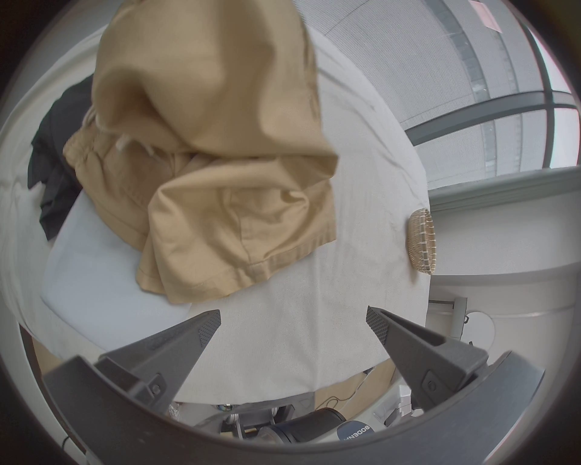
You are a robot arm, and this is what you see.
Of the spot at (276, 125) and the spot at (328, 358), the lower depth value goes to the spot at (276, 125).
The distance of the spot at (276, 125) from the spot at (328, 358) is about 36cm.
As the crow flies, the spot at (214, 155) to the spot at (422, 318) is 116cm.
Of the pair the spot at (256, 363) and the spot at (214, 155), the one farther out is the spot at (256, 363).
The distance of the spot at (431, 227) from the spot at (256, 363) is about 84cm.
